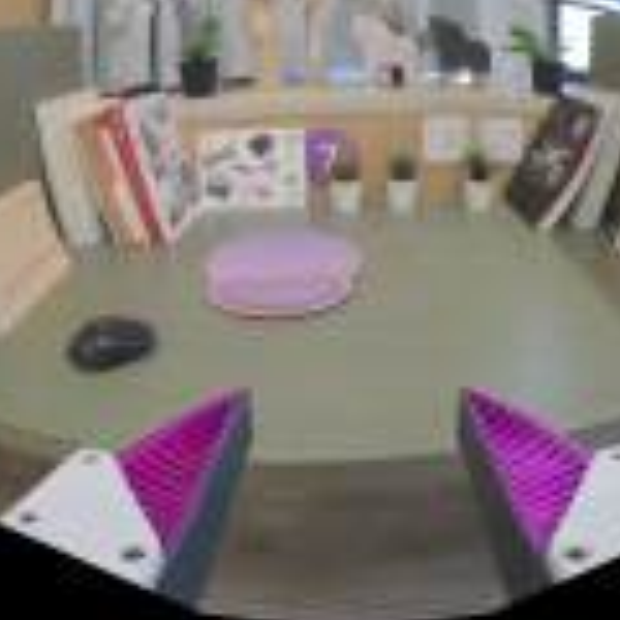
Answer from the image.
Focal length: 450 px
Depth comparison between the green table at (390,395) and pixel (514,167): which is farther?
pixel (514,167)
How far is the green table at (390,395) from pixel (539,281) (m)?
0.304 m
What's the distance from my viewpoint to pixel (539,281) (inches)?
22.5 in
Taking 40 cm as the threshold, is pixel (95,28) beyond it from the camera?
yes
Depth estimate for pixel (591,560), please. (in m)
0.062 m
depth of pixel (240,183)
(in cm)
84.6 cm
